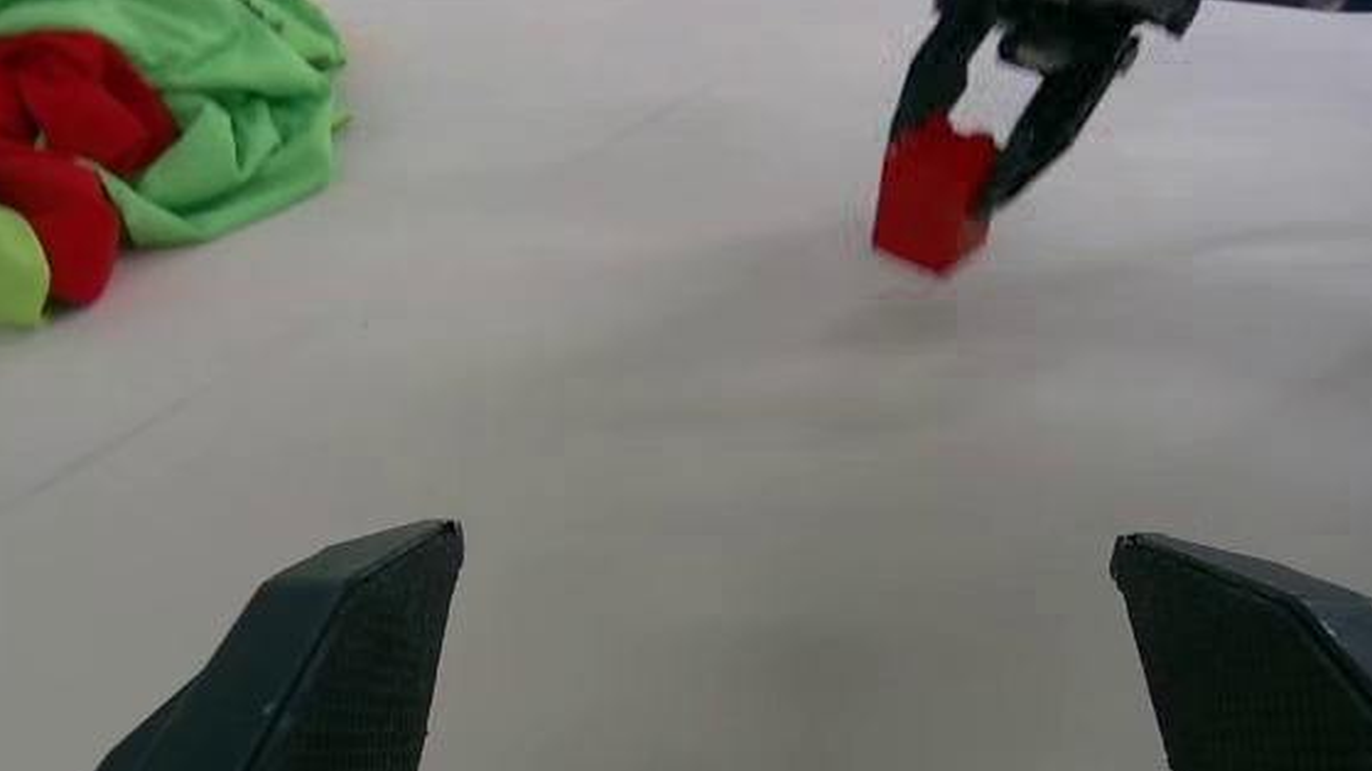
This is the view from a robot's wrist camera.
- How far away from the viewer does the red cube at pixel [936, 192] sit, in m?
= 0.332
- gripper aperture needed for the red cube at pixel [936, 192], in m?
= 0.035
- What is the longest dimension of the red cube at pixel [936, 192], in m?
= 0.052
